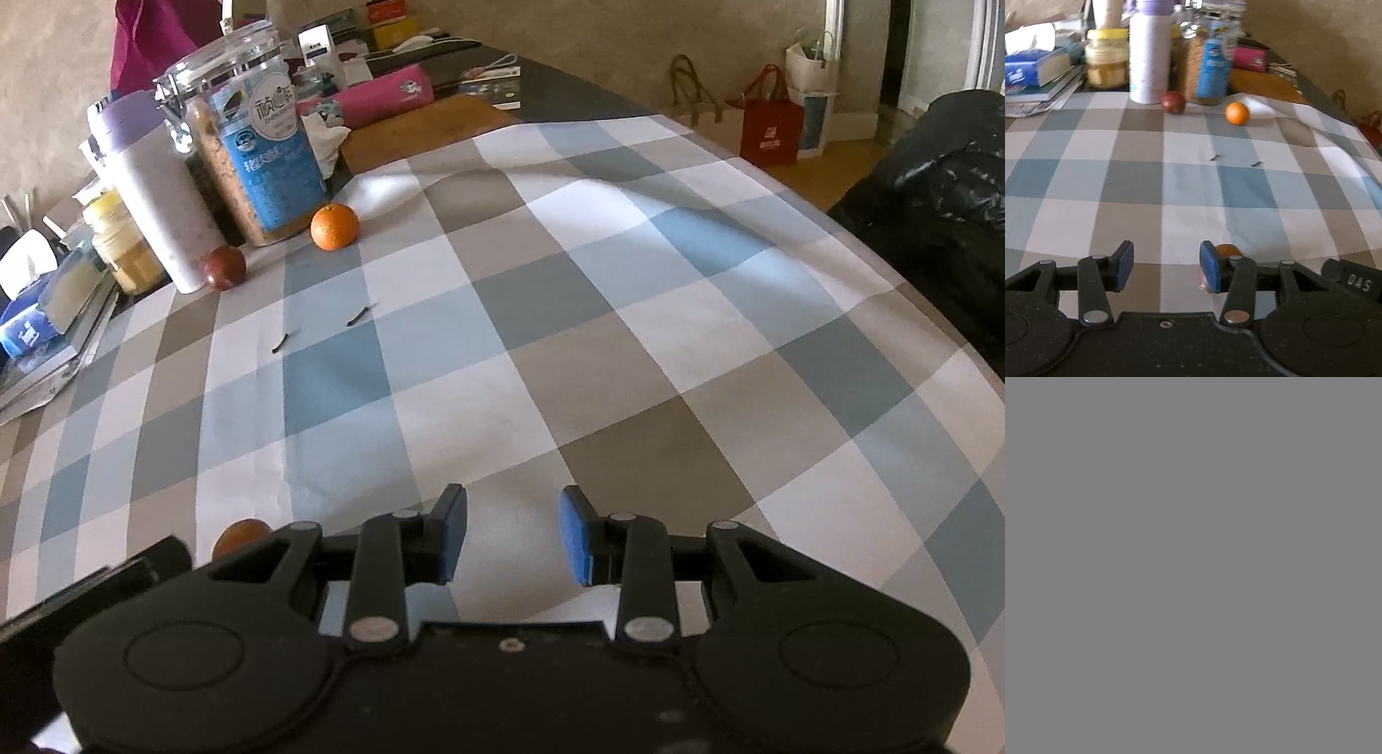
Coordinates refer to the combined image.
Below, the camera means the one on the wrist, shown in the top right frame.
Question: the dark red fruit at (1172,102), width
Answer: 36 mm.

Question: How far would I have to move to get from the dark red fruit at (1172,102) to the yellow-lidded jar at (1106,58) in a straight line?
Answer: 156 mm.

